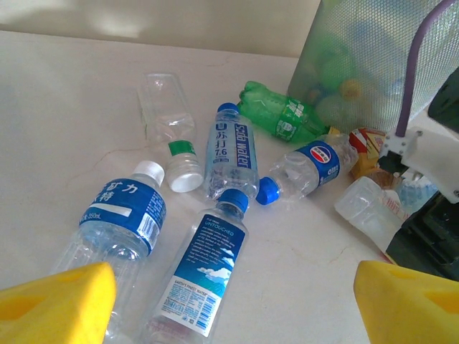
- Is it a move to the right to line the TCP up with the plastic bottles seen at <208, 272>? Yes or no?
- No.
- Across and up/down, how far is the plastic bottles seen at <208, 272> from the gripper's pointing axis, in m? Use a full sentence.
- To center the plastic bottles seen at <208, 272> on the tool axis, the gripper moves 0.019 m left and 0.090 m down.
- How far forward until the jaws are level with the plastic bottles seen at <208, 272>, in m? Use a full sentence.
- The forward distance from the fingertips along the gripper's axis to the plastic bottles seen at <208, 272> is 0.091 m.
